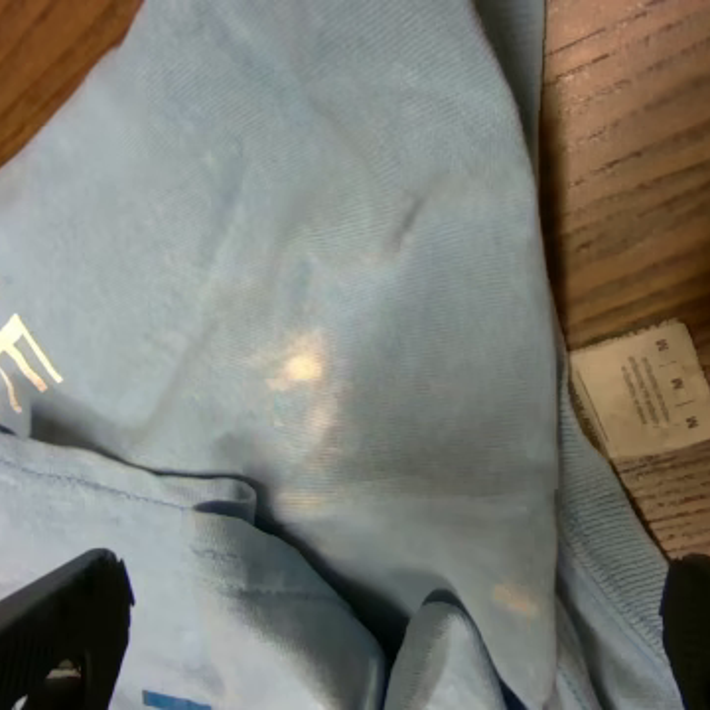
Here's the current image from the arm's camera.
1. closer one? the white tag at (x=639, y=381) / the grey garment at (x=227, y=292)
white tag
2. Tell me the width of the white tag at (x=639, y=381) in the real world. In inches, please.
0.9
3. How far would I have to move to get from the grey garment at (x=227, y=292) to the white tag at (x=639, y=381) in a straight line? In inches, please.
3.8
